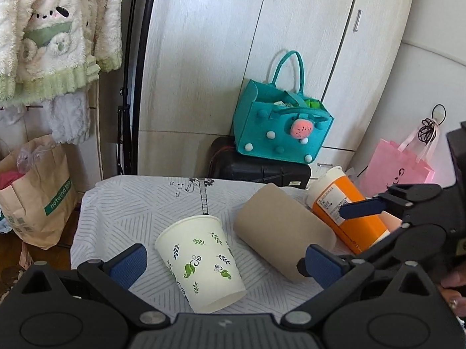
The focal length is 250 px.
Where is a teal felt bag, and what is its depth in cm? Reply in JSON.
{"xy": [282, 126], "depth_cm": 71.7}
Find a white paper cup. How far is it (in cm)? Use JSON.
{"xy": [201, 257], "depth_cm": 20.6}
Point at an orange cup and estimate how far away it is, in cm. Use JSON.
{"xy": [359, 230], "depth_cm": 30.1}
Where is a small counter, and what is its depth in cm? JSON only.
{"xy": [114, 199], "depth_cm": 29.9}
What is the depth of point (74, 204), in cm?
89.0
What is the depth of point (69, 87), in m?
0.411
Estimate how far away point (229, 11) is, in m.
0.629
